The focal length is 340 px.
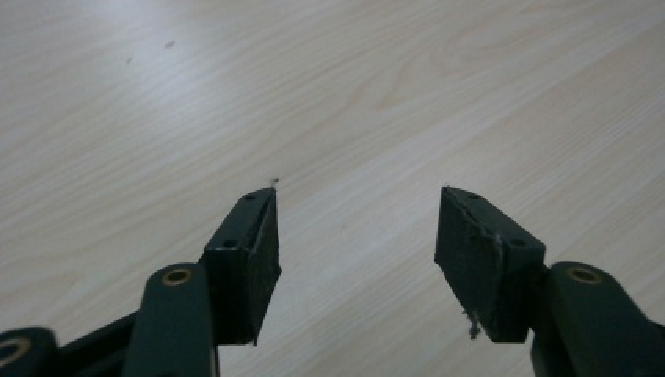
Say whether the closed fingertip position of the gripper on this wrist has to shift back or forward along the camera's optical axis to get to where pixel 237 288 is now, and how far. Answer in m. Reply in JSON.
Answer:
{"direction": "back", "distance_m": 0.042}

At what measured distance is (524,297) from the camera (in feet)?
0.23

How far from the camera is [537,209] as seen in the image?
18.6 cm

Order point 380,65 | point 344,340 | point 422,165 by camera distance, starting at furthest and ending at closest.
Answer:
point 380,65 → point 422,165 → point 344,340

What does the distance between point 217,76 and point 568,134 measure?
23.8 centimetres

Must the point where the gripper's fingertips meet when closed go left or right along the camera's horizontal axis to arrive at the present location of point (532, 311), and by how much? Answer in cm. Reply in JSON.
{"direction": "right", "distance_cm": 3.2}

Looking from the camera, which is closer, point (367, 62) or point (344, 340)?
point (344, 340)

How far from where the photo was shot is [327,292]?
17.4 cm

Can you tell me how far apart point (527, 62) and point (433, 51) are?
6.5 cm

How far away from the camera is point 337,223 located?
0.19 m

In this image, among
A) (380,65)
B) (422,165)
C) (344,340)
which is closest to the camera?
(344,340)

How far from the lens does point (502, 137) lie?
208 millimetres

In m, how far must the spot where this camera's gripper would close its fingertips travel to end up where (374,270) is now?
0.07

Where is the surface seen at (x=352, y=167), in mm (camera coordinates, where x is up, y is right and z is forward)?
(13, 12, 203)

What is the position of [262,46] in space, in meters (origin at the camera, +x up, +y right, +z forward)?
(0.108, -0.053, 0.258)

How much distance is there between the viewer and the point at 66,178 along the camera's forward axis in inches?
8.39

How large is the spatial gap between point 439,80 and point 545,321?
197 millimetres

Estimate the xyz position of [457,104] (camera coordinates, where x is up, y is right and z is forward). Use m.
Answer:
(0.055, 0.081, 0.222)

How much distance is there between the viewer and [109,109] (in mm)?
237

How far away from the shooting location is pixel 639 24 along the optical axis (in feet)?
0.81

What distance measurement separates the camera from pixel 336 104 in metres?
0.23

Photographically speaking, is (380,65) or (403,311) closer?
(403,311)

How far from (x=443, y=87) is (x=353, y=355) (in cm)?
17.5

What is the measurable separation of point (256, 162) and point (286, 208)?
0.04 meters

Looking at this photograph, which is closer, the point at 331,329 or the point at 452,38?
the point at 331,329

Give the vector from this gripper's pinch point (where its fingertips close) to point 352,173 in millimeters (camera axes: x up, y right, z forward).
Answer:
(16, 2, 88)

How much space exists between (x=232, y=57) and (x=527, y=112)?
0.689 feet
